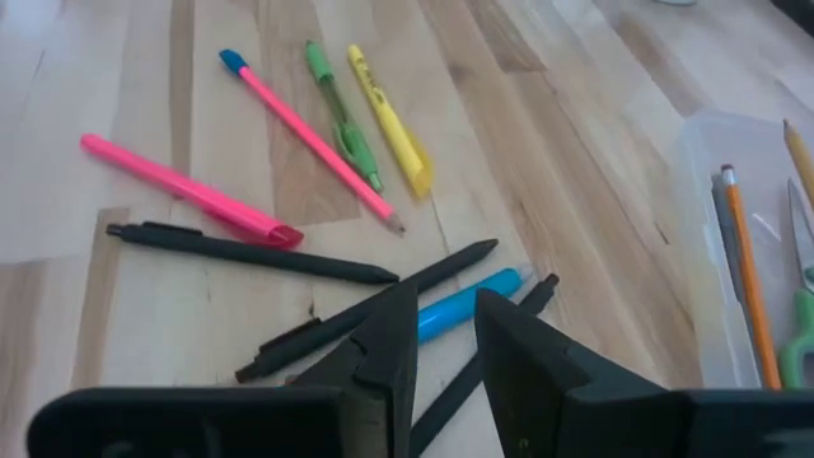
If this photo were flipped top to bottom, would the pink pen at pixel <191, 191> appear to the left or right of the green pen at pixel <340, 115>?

left

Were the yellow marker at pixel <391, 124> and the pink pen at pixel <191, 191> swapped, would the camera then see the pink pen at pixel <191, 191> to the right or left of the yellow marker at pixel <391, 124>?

right

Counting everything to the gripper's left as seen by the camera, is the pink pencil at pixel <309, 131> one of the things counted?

yes

